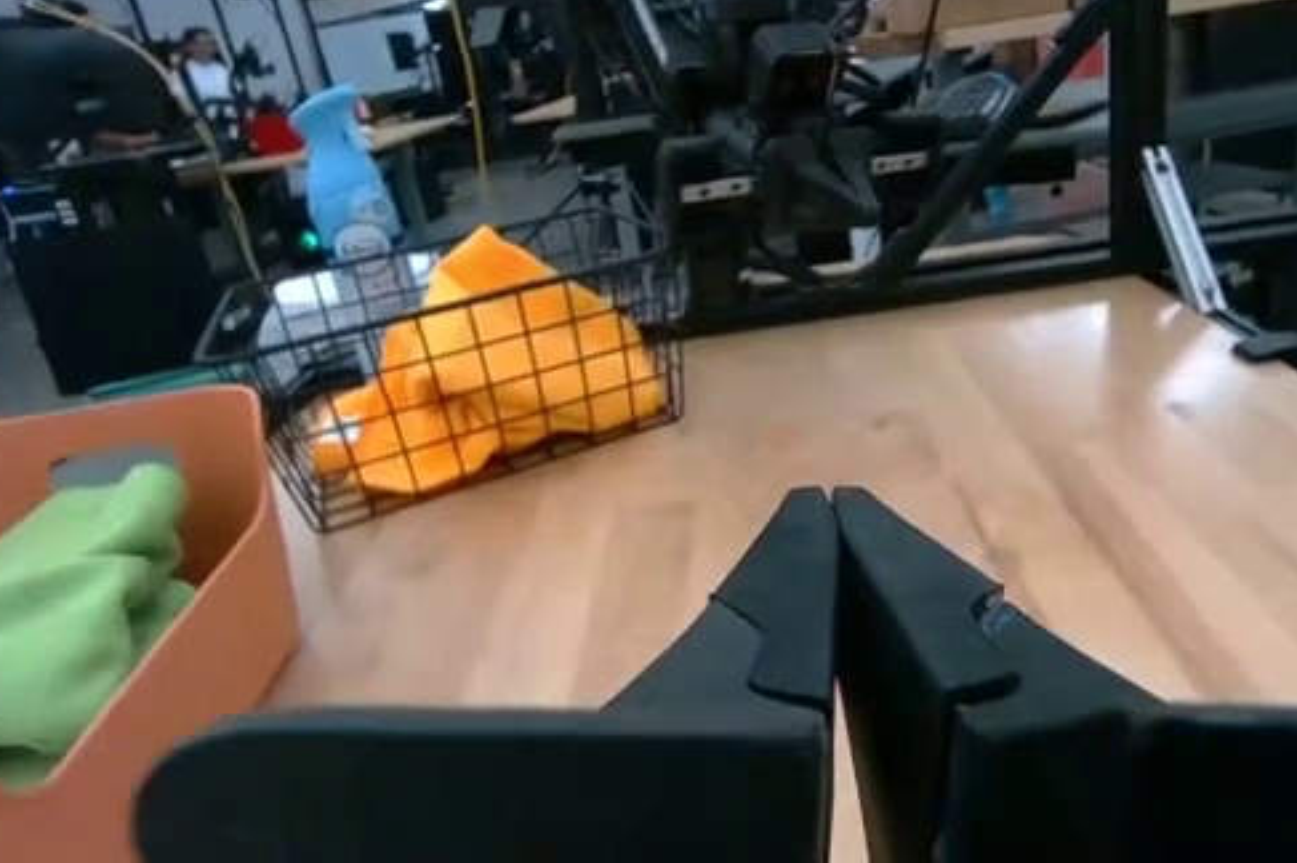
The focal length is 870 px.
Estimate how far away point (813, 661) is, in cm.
6.4
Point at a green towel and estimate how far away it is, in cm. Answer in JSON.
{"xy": [30, 632], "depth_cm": 29.9}
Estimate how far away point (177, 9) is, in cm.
458.5
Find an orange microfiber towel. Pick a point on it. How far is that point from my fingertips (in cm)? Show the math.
Where the fingertips would meet: pixel (835, 543), depth ≈ 11.0 cm
Orange microfiber towel: pixel (520, 368), depth ≈ 56.2 cm
Ahead = object depth − fingertip depth = 56.2 − 11.0 = 45.2 cm
Right of the fingertips ≈ -16.3 cm
Down from the fingertips ≈ -3.4 cm
Distance = √(ahead² + right² + down²) = √(45.2² + (-16.3)² + (-3.4)²) = 48.2 cm
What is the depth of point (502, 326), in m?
0.557
